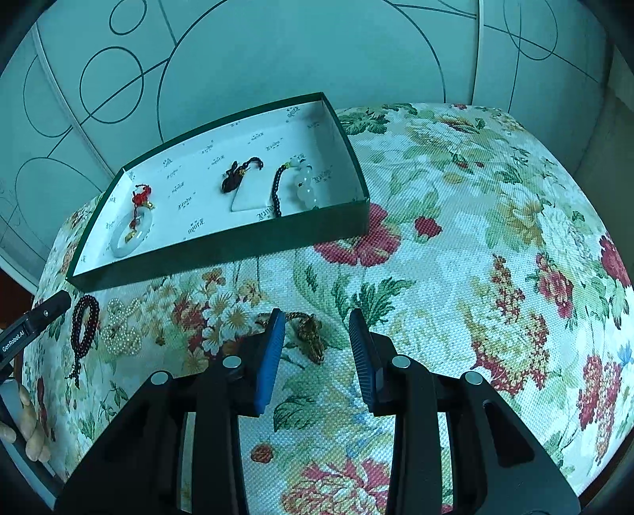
A string stretched from the surface at (135,296) to the surface at (172,165) would measure twenty-one centimetres.
The estimated distance from the surface at (334,380) to the surface at (275,404) is four centimetres.
The surface at (334,380) sits twelve centimetres from the camera.
Between the surface at (121,332) and the surface at (275,404), the more distant from the lens is the surface at (121,332).
The depth of the surface at (307,359) is thirteen centimetres.
Relative to the camera, the surface at (398,104) sits at a depth of twenty-eight centimetres.
